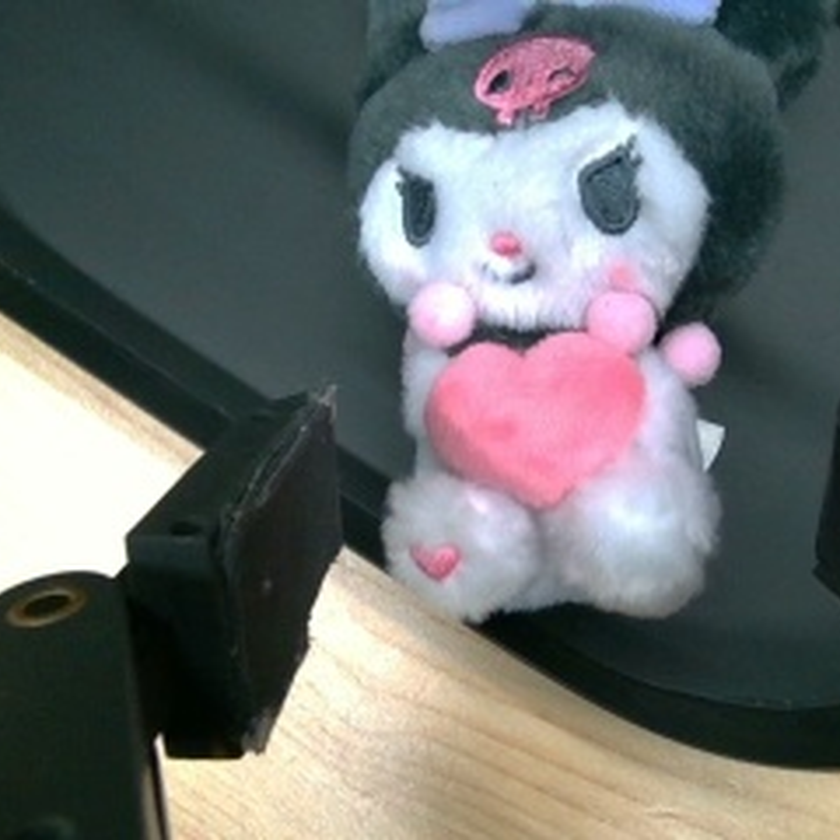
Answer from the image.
(1) Jaw opening for the pink heart at (530,411)?
Solution: about 2.8 centimetres
(2) How far away does the pink heart at (530,411) sit from the point where this was shot?
Solution: about 10.6 centimetres
(3) Looking at this photo, what's the depth of the bare black tray?
Solution: about 16.3 centimetres
(4) Report the depth value at the small plush toy.
Solution: about 11.2 centimetres
(5) Tell me the distance between the small plush toy at (565,173) and the bare black tray at (89,145).
Solution: about 11.5 centimetres
